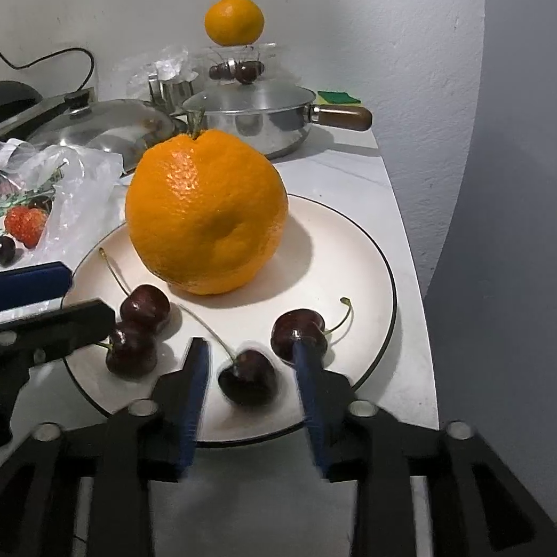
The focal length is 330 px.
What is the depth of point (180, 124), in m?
0.483
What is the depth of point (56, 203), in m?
0.220
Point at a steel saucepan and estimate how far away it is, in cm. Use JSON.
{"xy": [256, 117], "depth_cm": 31.8}
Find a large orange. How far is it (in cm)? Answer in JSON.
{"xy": [207, 213], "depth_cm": 14.8}
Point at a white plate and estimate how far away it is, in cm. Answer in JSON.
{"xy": [342, 253], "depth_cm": 20.0}
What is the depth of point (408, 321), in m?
0.178
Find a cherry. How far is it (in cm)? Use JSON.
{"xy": [247, 383], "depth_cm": 12.6}
